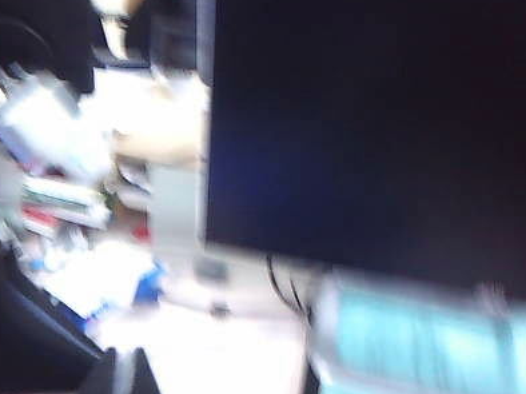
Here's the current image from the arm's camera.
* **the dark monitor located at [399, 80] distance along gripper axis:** 0.370 m
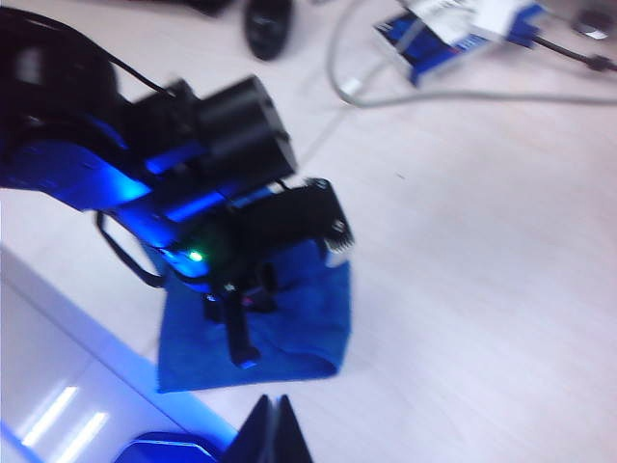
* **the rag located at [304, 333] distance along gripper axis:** 0.214 m
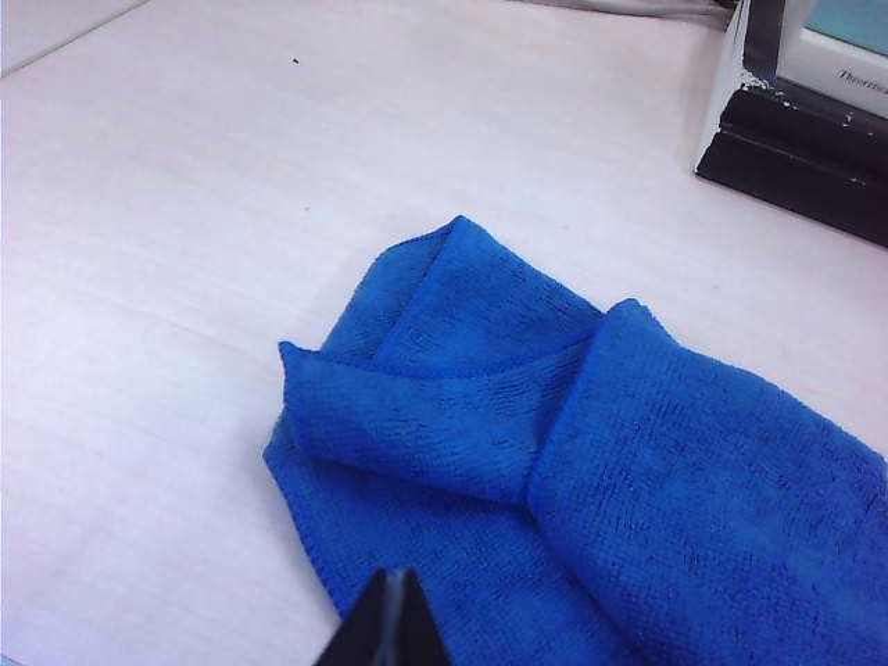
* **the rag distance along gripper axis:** 0.072 m
